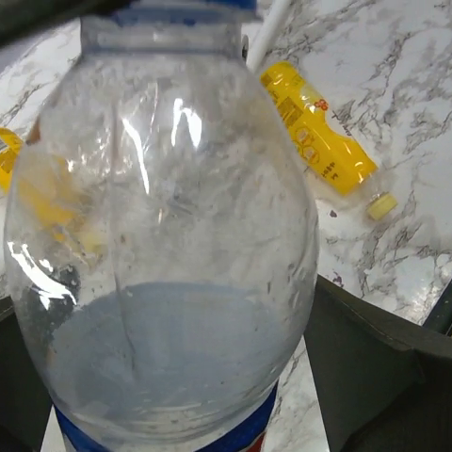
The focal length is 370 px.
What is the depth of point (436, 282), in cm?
39.1
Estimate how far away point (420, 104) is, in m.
0.47
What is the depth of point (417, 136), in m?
0.46
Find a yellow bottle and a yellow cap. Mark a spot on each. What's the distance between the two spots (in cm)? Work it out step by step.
Yellow bottle: pixel (325, 143), depth ≈ 40.8 cm
Yellow cap: pixel (385, 202), depth ≈ 39.8 cm
Gap in the image plane ≈ 9.1 cm
Depth gap = 40.8 − 39.8 = 1.0 cm
Straight-line distance = √(gap in the image plane² + depth gap²) = √(9.1² + 1.0²) = 9.2 cm
